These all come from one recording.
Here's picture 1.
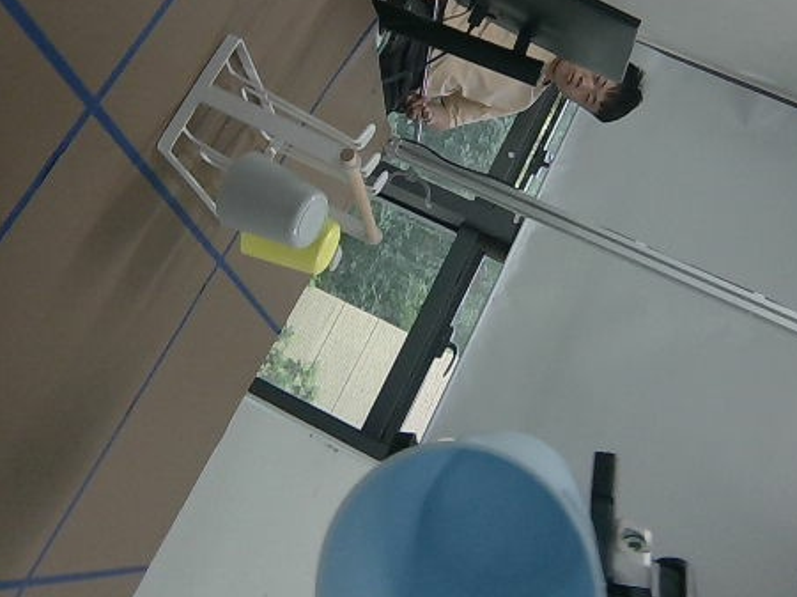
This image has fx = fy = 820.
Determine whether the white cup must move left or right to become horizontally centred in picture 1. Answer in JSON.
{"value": "right"}
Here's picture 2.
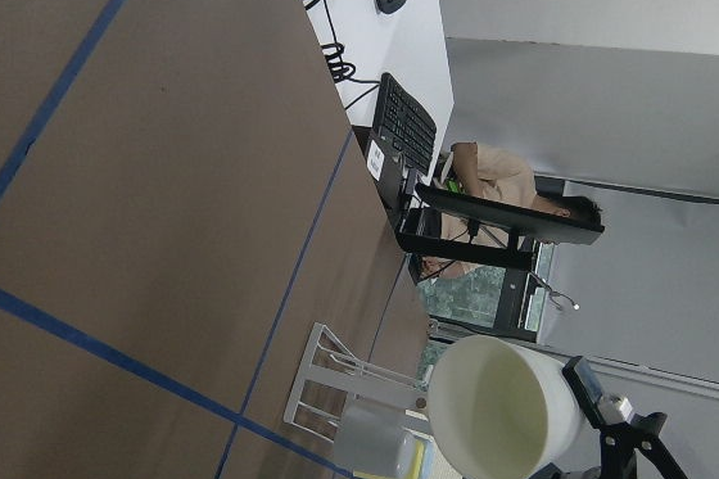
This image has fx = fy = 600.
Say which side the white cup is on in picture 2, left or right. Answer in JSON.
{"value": "right"}
